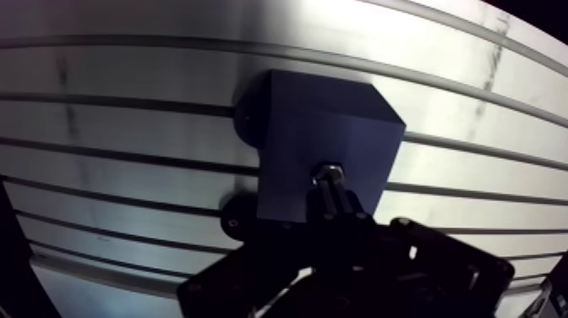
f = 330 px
The surface at (195, 194) and the dark blue block at (321, 127) are 0.153m apart.
The surface at (204, 167) and the surface at (227, 111) are 0.055m apart.
The surface at (353, 204) and the surface at (235, 99) are 0.121m apart.
The surface at (106, 207) and the surface at (67, 136) are 0.082m apart.
Weighing the surface at (106, 207) against the dark blue block at (321, 127) for camera distance, the nearer is the dark blue block at (321, 127).
